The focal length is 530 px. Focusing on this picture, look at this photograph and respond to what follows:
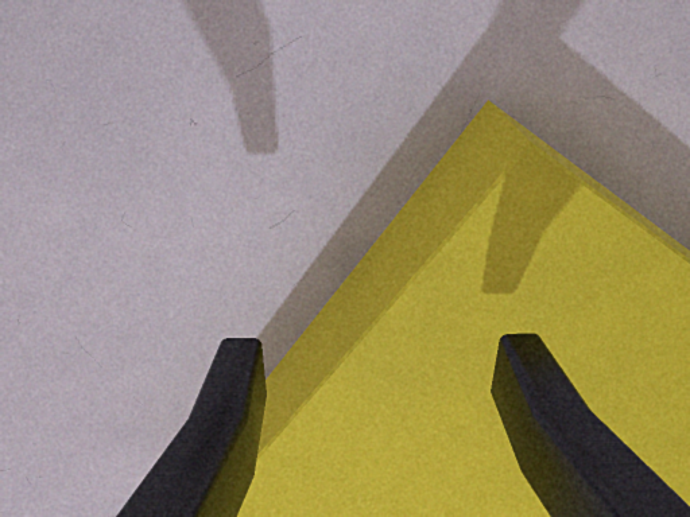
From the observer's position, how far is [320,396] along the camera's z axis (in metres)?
0.157

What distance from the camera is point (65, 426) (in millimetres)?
215

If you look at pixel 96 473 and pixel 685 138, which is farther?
pixel 96 473

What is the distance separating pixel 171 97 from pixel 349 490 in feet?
0.452

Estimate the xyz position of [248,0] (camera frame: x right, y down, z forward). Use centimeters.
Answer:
(-2.5, -6.7, 13.7)

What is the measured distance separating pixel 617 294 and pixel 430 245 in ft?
0.170

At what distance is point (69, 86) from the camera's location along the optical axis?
14.7 cm

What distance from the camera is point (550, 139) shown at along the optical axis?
0.516 ft

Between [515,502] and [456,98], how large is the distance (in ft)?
0.455

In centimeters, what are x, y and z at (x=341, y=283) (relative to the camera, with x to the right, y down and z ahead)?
(-0.1, 0.9, 18.2)

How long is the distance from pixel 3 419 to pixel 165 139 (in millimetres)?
143

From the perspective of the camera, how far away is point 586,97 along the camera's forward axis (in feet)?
0.496

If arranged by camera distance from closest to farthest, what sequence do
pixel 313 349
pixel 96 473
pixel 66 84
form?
1. pixel 66 84
2. pixel 313 349
3. pixel 96 473

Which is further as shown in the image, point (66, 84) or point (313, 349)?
point (313, 349)

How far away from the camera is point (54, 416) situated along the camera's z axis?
0.696ft

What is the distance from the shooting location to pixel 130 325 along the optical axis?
0.189m

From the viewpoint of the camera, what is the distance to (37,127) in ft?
0.499
